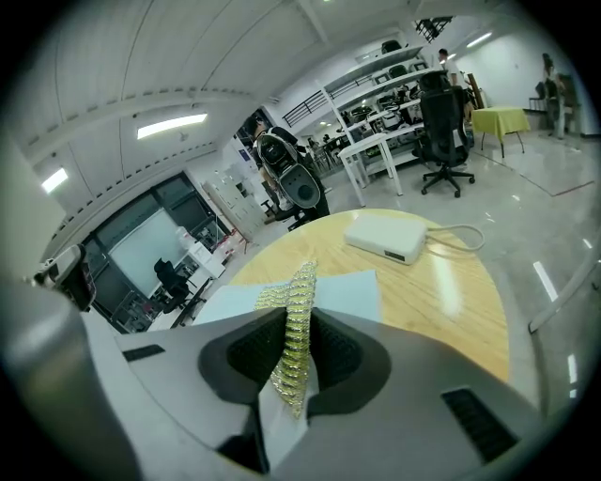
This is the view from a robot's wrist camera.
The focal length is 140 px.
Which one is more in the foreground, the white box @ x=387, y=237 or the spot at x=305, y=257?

The white box @ x=387, y=237.

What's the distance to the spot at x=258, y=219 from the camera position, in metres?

3.911 metres.

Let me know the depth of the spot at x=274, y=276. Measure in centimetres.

35.0 centimetres.

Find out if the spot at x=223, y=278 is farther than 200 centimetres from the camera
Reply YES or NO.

YES.

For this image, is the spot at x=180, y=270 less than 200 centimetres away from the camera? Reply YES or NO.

NO.

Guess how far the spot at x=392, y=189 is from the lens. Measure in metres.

1.769 metres.

